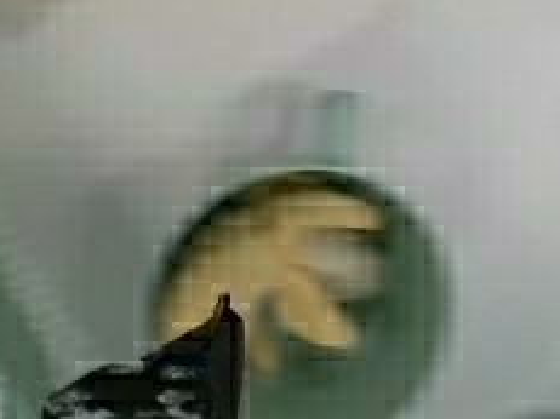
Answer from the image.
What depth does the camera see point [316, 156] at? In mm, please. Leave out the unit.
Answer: 356
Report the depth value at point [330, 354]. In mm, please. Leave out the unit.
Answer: 333
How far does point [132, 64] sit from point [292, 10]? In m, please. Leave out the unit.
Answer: 0.081
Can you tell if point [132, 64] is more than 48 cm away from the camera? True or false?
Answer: False.
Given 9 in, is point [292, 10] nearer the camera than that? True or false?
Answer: False.
